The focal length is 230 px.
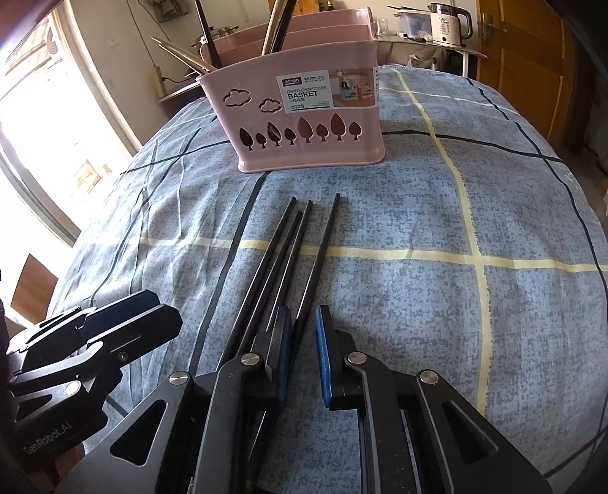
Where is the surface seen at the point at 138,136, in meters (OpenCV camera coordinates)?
(-0.987, -0.714, 1.016)

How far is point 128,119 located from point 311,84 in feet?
4.716

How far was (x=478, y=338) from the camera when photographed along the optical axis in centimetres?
9.6

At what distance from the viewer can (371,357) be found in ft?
0.260

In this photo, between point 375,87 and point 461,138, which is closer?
point 375,87

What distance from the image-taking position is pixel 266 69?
5.16 inches

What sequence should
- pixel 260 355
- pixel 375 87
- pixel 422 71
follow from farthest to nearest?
pixel 422 71
pixel 375 87
pixel 260 355

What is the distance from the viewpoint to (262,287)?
14.6 centimetres

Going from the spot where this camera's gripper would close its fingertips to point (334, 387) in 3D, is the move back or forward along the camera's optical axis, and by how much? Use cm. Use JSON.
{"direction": "back", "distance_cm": 6.0}

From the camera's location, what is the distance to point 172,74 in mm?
1046

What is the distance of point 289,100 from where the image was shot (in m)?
0.154

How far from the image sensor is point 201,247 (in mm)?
177

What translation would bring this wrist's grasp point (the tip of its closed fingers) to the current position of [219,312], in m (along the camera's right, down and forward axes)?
(-0.055, 0.001, 0.014)

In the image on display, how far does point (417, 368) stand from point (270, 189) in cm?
17.2

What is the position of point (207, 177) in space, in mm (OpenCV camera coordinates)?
(-102, -84, 228)

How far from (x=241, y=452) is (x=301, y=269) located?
0.113 m

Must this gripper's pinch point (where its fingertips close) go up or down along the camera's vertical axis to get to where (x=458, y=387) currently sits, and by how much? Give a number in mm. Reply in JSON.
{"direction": "down", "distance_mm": 32}

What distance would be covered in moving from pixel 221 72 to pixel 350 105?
0.106m

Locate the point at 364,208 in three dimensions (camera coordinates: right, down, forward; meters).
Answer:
(0.044, -0.033, 0.162)

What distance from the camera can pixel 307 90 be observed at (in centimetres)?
14.5

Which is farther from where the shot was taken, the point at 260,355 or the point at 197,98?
the point at 197,98

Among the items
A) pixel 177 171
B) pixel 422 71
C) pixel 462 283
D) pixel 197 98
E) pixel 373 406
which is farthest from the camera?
pixel 197 98

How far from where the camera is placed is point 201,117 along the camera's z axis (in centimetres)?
38.2

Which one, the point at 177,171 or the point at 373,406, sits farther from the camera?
the point at 177,171

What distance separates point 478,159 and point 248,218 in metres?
0.225

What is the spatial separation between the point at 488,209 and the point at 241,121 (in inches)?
8.56

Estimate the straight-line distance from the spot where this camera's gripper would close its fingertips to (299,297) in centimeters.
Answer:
1.4
